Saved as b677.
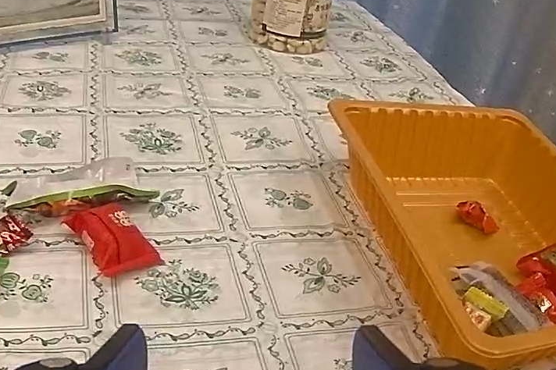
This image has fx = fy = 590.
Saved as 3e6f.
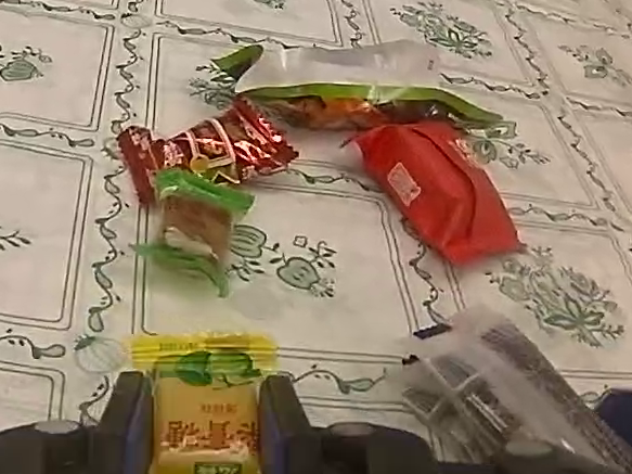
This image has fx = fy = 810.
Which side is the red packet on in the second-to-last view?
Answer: left
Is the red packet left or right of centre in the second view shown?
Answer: right
